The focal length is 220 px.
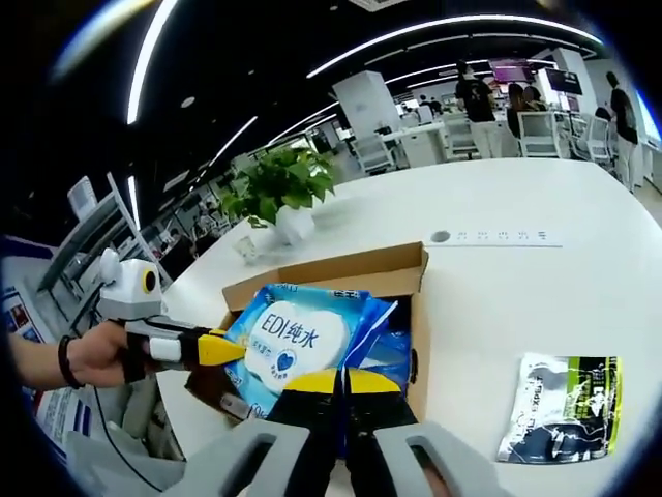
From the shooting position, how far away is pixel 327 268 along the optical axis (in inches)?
16.22

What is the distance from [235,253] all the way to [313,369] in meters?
0.96

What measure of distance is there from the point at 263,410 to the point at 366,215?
0.59 meters

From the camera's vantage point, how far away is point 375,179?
3.171ft

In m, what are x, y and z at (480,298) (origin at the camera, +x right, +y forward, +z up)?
(0.191, 0.254, -0.046)

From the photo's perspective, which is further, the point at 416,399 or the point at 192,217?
the point at 192,217

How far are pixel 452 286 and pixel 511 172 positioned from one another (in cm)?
55.3

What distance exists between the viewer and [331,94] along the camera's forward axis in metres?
4.30

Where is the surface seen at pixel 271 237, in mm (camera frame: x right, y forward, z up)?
(-290, 877, 116)

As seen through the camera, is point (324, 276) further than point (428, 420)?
Yes

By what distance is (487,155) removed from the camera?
6.360 feet

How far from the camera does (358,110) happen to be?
4356 mm

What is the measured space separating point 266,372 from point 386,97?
594.1 cm

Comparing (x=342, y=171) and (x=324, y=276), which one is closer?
(x=324, y=276)

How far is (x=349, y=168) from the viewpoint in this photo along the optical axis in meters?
4.30

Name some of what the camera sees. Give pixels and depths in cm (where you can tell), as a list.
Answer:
- blue wipes pack (294, 333): 15.5 cm
- outlet strip (498, 236): 32.8 cm
- white table (517, 290): 22.9 cm
- potted plant (284, 188): 56.7 cm
- open cardboard shoe box (357, 279)

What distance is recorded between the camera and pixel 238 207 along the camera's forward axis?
578 mm

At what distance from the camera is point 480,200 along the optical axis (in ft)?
1.48
